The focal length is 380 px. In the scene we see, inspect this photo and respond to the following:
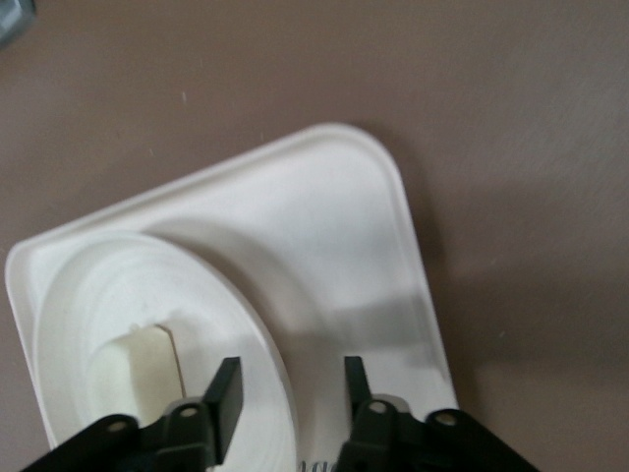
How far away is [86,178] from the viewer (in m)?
0.26

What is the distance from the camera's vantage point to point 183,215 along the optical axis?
221 mm

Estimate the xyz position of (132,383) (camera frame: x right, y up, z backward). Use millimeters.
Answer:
(-105, -83, -215)

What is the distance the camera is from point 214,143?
0.690 ft

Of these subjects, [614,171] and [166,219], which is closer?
[614,171]

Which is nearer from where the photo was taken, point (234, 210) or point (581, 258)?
point (581, 258)

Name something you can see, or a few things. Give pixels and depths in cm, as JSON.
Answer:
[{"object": "bun", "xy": [133, 369], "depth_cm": 21.6}, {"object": "tray", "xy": [334, 226], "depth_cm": 18.4}]

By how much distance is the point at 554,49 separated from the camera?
0.14 meters

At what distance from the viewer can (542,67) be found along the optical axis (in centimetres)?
14.5

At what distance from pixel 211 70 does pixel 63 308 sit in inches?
7.66

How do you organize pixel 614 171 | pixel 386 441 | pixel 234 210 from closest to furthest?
pixel 386 441
pixel 614 171
pixel 234 210

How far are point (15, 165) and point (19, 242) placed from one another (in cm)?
6.0

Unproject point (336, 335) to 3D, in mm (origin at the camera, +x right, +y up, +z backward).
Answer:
(10, -49, -191)

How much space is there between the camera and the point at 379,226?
17.5 cm

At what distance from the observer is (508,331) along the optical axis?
161mm

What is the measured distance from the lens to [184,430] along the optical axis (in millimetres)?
106

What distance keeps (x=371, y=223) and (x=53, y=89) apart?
0.24 m

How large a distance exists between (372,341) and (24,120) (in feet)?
0.96
